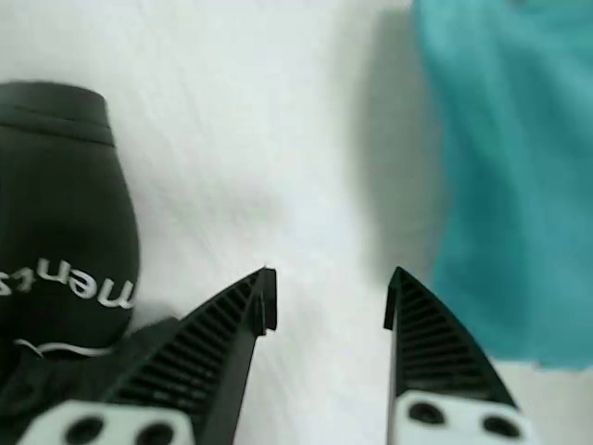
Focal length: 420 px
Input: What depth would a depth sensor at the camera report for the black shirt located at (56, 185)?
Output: 0.150 m
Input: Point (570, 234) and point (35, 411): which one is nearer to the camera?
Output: point (570, 234)
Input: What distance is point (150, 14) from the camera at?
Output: 0.161 m
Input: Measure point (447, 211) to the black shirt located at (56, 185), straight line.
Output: 0.149 m
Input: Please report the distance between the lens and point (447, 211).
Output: 0.172 m
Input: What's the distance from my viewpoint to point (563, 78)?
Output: 0.149 m
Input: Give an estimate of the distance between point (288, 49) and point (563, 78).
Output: 0.100 m
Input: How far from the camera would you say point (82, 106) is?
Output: 0.147 m
